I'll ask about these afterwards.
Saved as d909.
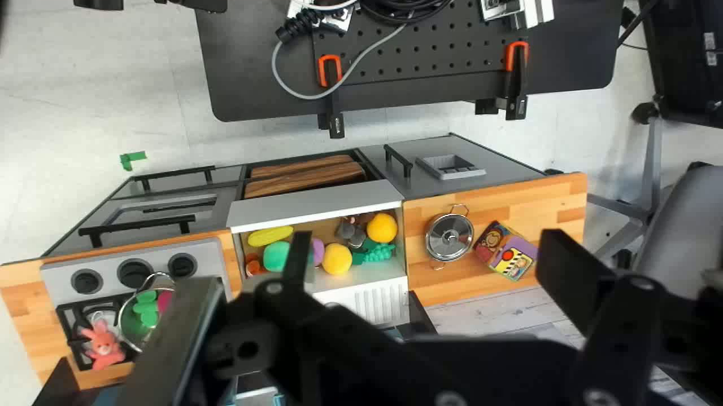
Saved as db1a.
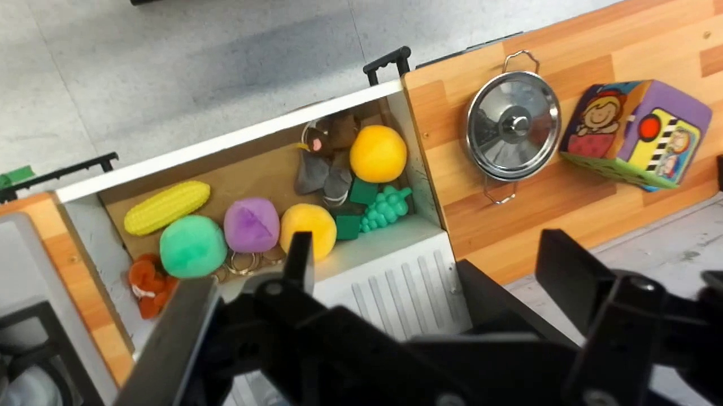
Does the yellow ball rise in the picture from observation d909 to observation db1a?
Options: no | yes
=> yes
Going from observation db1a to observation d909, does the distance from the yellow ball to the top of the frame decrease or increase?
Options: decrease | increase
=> increase
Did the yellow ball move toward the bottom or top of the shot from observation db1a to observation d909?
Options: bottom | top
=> bottom
